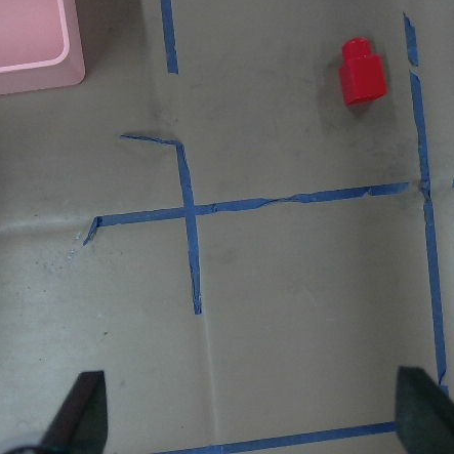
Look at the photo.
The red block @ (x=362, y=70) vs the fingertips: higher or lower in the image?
higher
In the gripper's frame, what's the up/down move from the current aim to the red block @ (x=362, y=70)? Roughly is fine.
up by 0.15 metres
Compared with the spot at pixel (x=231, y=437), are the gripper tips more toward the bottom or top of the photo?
top
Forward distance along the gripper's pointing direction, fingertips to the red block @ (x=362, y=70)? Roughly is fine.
0.30 metres
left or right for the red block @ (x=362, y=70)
right
